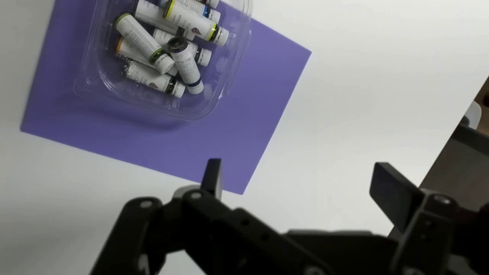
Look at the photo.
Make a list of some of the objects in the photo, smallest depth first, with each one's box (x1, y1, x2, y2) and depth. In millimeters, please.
1. white paint bottle: [164, 0, 230, 46], 322 mm
2. white paint bottle: [114, 13, 175, 74], 322 mm
3. white paint bottle: [134, 0, 195, 40], 332 mm
4. white paint bottle: [168, 36, 204, 94], 334 mm
5. white paint bottle: [116, 37, 178, 76], 339 mm
6. clear plastic container: [74, 0, 253, 120], 367 mm
7. white paint bottle: [153, 28, 212, 66], 367 mm
8. white paint bottle: [125, 61, 186, 98], 368 mm
9. purple paper sheet: [21, 0, 311, 194], 447 mm

